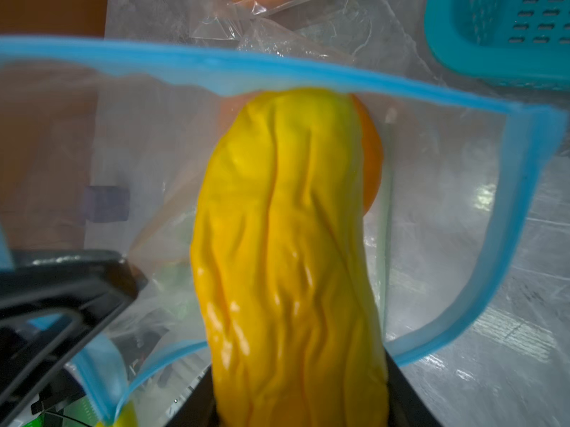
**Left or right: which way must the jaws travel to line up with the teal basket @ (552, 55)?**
right

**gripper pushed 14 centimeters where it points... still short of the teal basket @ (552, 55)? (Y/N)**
N

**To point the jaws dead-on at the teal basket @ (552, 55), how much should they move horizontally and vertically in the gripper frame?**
right by 11.1 centimeters, then up by 9.7 centimeters

